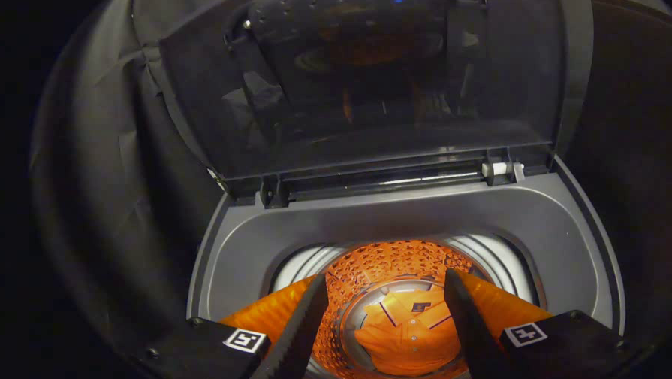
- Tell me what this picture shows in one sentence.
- Two dark gripper fingers with orange parts and square black-and-white markers reach towards the open drum of a grey top-loading washing machine, with its see-through dark lid raised.
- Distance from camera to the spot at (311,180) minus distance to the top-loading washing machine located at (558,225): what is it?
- 10.3 cm
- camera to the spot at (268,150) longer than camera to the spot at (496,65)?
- Yep
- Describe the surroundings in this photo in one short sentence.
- The surroundings are dark, with black fabric-like material hanging on the left.
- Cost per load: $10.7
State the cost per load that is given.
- $10.7 per load
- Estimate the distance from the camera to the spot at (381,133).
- 21.6 cm
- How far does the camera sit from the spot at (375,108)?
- 20.0 cm
